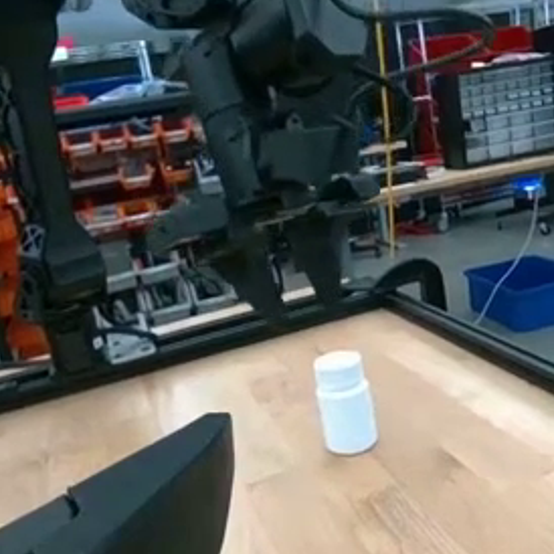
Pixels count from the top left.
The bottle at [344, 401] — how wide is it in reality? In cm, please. 3.7 centimetres
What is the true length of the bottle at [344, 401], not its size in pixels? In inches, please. 3.0 inches
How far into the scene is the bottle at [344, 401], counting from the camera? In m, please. 0.474 metres
